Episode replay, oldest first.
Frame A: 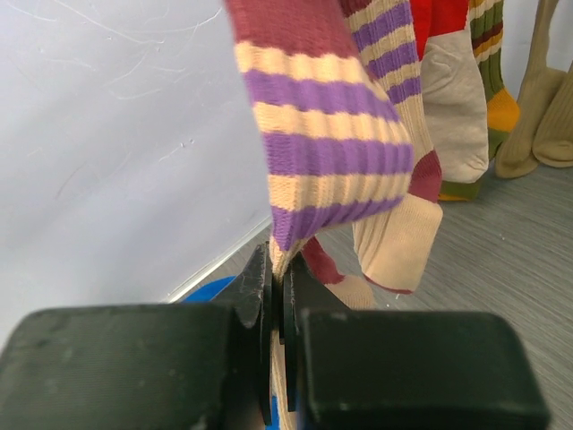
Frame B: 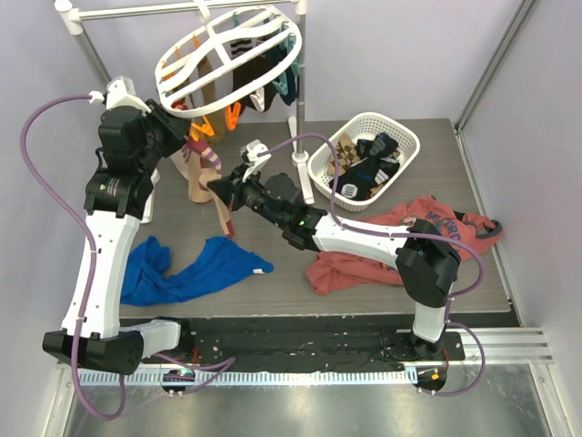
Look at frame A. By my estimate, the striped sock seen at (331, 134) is one hundred ten millimetres from the camera.
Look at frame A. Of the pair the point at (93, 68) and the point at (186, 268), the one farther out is the point at (186, 268).
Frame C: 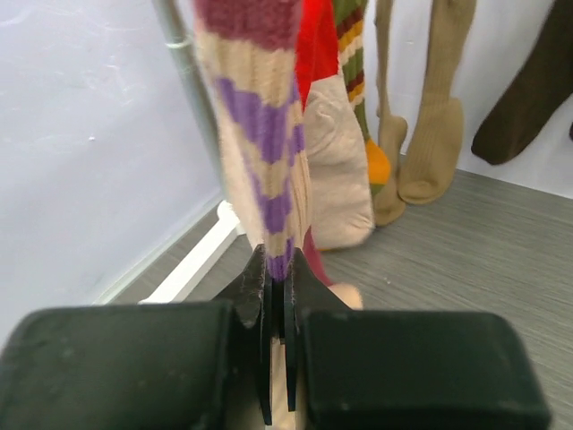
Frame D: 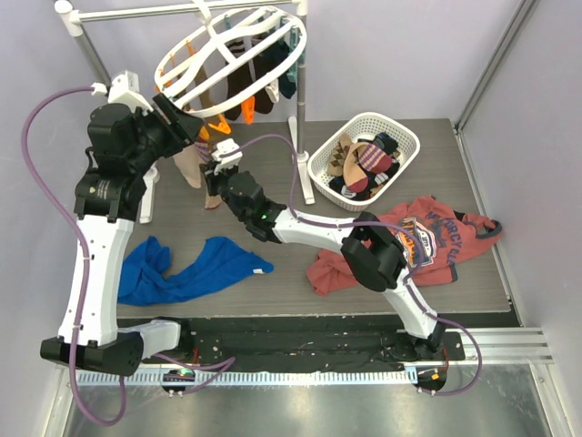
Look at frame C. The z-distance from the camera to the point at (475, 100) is four hundred thirty-nine millimetres.
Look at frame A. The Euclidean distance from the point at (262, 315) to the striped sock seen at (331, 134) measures sixty-one millimetres.
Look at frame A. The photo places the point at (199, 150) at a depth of five hundred forty millimetres.
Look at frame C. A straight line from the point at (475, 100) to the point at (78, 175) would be five hundred six millimetres long.
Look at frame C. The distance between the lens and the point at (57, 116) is three hundred ninety-two millimetres.
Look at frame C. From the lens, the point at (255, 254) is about one hundred twenty-nine millimetres away.
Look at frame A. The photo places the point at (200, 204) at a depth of five hundred eighty-six millimetres.
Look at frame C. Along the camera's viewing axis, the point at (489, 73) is four hundred nine millimetres out.
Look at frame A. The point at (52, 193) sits four hundred fifty-nine millimetres from the camera.
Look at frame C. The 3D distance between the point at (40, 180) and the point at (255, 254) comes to three hundred eighty-eight millimetres.
